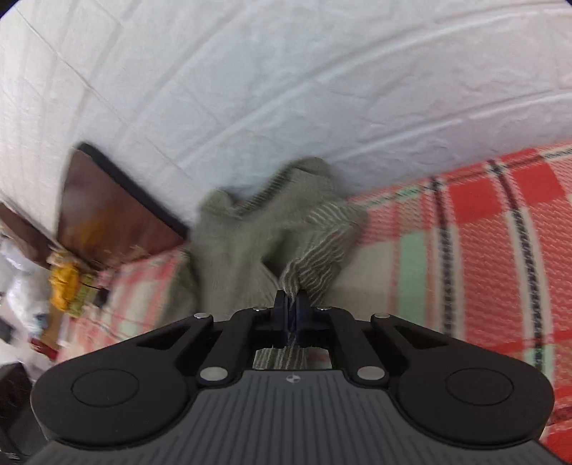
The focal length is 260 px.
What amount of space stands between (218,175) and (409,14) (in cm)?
25.1

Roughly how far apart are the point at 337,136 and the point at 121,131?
9.99 inches

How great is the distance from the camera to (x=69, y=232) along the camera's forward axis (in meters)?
0.60

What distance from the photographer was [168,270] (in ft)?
1.28

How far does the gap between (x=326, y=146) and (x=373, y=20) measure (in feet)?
0.40

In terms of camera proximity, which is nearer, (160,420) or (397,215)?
(160,420)

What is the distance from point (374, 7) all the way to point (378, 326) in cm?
18.2

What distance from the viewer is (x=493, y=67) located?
0.12 metres

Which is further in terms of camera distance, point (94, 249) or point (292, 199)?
point (94, 249)

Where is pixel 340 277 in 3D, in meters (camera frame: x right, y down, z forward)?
(0.032, 0.032, 0.180)

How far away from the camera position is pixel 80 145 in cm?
28.2

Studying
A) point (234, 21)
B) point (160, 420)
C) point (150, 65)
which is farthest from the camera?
point (150, 65)

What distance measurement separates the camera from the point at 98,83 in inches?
8.05

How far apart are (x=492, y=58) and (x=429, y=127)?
83 mm

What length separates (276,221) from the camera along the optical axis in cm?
22.4

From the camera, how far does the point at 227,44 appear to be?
0.17 meters

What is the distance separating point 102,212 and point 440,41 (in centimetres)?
54.9

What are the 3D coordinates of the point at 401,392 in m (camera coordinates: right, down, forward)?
(0.024, 0.036, 0.049)

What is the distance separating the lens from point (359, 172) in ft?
0.81

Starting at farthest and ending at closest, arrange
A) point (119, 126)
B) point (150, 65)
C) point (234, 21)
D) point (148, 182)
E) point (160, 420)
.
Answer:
point (148, 182)
point (119, 126)
point (150, 65)
point (234, 21)
point (160, 420)

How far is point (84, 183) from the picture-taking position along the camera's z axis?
34.6 centimetres

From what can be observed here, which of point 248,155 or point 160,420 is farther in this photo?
point 248,155

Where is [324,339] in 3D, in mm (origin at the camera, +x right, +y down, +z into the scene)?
(11, 39, 92)
